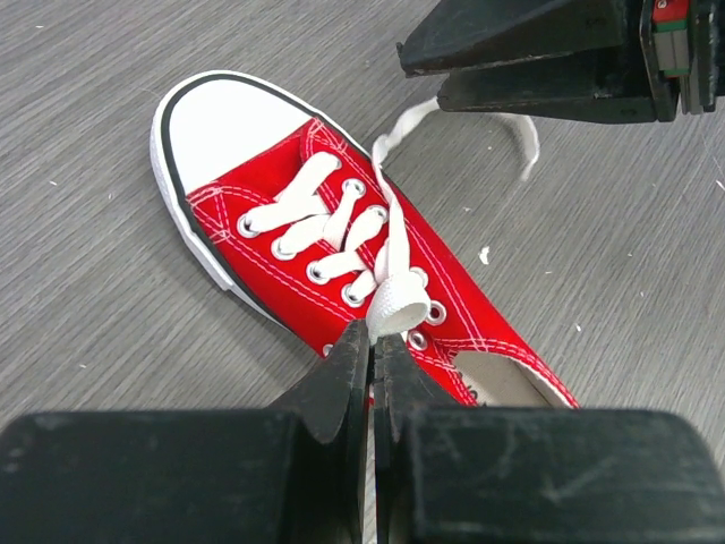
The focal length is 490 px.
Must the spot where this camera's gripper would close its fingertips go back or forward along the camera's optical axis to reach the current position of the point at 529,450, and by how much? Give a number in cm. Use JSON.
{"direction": "back", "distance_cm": 11.7}

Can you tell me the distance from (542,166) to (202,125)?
192 mm

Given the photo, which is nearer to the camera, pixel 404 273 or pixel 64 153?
pixel 404 273

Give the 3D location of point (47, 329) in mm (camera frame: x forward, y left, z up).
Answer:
(204, 130, -24)

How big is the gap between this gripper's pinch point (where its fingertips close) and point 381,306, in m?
0.035

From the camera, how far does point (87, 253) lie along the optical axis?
0.217 metres

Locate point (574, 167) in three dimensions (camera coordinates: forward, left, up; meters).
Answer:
(0.292, -0.129, 0.064)

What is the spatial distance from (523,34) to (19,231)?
0.215 metres

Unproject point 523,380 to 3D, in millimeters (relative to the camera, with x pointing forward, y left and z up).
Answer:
(202, -68, -45)

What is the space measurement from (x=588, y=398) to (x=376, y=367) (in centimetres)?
18.9

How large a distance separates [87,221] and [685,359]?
1.027 ft

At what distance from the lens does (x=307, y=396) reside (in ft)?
0.292

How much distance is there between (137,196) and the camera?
0.755 feet

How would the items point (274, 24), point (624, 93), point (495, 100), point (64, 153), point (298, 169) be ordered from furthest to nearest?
point (274, 24)
point (64, 153)
point (298, 169)
point (495, 100)
point (624, 93)

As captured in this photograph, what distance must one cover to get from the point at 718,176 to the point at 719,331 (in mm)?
111

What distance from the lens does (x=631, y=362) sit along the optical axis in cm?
25.6

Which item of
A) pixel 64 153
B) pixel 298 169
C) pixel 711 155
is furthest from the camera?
pixel 711 155

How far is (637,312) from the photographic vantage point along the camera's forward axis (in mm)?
267

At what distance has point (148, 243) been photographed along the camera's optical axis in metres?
0.224

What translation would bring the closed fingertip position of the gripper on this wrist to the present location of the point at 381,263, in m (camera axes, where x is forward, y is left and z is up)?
(0.043, -0.006, 0.022)

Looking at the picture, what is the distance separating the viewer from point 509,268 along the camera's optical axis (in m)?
0.259

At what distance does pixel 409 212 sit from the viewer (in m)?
0.211

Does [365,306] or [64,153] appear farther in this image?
[64,153]

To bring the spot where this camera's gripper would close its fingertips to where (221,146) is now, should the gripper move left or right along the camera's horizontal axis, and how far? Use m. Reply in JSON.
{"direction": "left", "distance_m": 0.059}

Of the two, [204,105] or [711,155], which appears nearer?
[204,105]

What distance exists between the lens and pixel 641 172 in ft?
0.991

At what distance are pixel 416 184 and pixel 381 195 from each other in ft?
0.209
